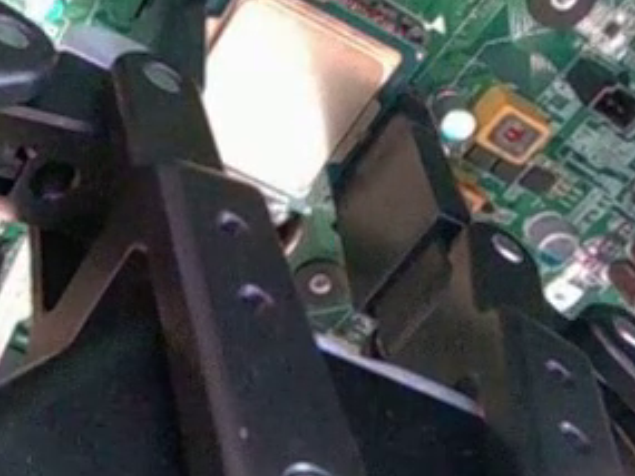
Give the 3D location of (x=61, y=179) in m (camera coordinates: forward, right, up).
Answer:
(0.106, -0.032, 0.007)

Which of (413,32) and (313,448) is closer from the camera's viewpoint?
(313,448)

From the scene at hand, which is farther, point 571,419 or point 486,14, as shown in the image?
point 486,14

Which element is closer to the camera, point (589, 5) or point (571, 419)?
point (571, 419)

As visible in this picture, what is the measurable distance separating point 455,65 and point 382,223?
0.039m

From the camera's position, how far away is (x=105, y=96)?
10.6 cm

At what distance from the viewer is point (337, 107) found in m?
0.150

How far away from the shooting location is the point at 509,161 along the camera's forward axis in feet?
0.571

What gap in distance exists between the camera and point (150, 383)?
7.4 cm

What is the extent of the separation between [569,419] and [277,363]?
0.113ft

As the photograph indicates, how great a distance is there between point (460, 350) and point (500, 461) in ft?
0.076

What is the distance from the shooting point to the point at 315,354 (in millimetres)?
78

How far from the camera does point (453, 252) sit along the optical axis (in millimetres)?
126

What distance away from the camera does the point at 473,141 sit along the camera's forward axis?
0.544ft

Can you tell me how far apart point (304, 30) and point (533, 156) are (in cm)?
5.9

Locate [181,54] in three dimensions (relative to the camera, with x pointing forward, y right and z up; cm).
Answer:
(12.1, -1.9, 2.6)

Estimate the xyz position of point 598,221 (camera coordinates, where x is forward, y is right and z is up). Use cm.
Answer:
(18.7, 5.7, 0.4)

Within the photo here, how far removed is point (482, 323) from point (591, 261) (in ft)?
0.305

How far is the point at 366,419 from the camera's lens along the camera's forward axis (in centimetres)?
8.6

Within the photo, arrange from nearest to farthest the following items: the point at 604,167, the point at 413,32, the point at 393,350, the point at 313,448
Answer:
the point at 313,448
the point at 393,350
the point at 413,32
the point at 604,167

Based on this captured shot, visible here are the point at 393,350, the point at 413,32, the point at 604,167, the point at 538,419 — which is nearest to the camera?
the point at 538,419

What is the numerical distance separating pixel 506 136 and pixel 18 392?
0.382 feet

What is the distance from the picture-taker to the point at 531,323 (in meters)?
0.107
